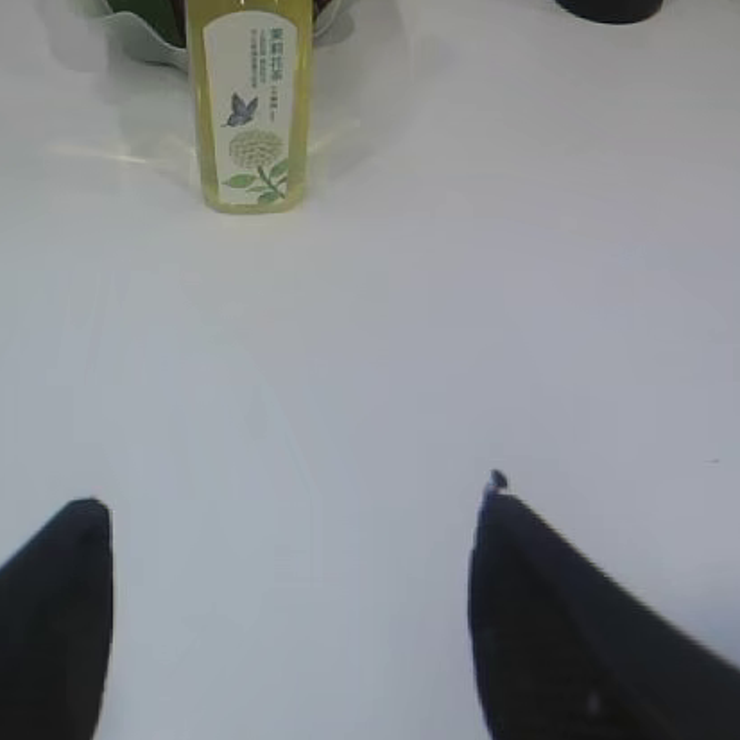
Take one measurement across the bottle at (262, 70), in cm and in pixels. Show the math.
Actual span ~ 5.9 cm
Endpoints: (190, 70), (310, 70)
Span in pixels = 310 - 190 = 120 px
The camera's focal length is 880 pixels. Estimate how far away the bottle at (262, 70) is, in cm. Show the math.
Depth = focal length * actual span / span in pixels = 880 * 5.9 / 120 = 43.3 cm
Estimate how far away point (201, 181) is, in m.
0.498
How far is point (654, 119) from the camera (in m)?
0.555
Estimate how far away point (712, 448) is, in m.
0.405
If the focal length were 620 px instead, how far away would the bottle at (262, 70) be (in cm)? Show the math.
Depth = focal length * actual span / span in pixels = 620 * 5.9 / 120 = 30.5 cm
